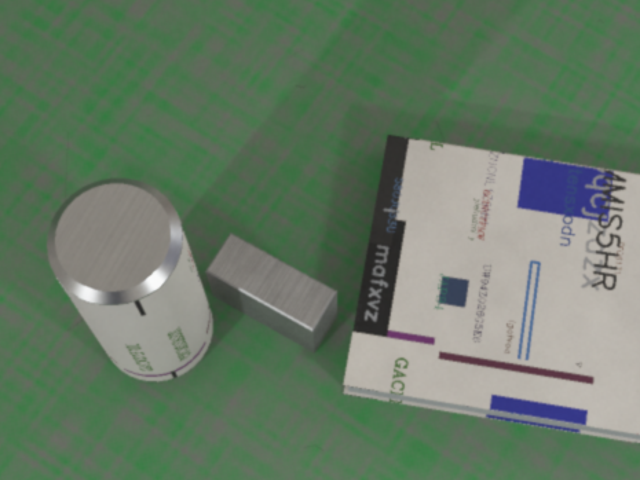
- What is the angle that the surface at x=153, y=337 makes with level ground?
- ~90 deg.
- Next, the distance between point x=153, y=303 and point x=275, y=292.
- ~0.093 metres.
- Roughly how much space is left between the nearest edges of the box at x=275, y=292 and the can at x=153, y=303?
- ~0.004 metres.
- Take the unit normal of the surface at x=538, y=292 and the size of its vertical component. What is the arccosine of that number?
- ~0 deg.
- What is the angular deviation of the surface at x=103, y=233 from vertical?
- ~90 deg.
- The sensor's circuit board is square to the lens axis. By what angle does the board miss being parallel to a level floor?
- ~20 deg.
